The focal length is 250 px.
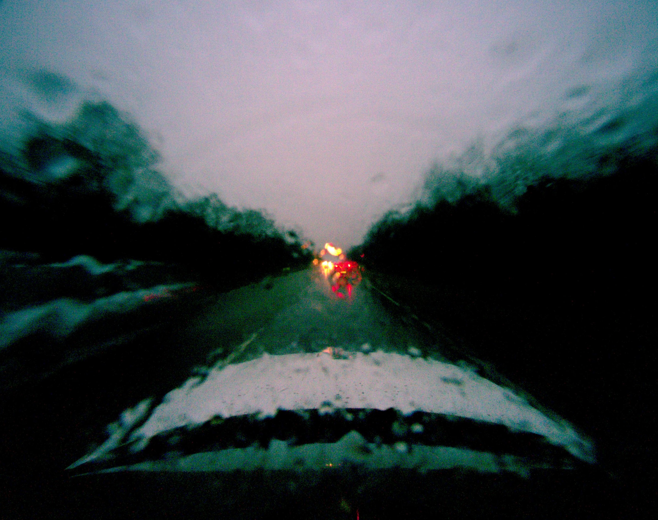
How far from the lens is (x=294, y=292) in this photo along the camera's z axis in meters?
11.8

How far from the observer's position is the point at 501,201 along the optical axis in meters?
15.2

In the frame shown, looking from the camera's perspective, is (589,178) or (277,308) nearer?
(277,308)

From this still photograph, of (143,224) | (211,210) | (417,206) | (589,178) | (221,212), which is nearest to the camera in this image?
(589,178)

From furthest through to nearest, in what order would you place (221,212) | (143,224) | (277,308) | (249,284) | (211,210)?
(211,210), (221,212), (249,284), (143,224), (277,308)

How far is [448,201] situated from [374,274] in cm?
988

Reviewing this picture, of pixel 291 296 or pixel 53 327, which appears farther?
pixel 291 296

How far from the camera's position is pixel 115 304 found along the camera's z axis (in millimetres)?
3217

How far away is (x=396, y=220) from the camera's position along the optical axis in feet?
120

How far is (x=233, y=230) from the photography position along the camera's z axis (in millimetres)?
26005

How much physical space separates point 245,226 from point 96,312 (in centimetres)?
2475

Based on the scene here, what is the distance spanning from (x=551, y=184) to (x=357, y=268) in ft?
69.3

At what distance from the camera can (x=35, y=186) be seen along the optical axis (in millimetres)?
9057

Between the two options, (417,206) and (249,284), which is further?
(417,206)

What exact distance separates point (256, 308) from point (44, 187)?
29.6 ft

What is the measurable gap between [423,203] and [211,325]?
1741 centimetres

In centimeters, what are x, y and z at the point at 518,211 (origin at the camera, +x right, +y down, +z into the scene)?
(991, -247, 1318)

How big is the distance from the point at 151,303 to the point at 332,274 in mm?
18516

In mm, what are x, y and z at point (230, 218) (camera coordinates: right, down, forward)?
(-10872, -4213, 26012)

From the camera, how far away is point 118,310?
10.5 feet

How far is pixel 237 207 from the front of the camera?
25509 mm

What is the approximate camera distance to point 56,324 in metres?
2.63

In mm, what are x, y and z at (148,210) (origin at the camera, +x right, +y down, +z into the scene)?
(-10814, -2762, 14352)
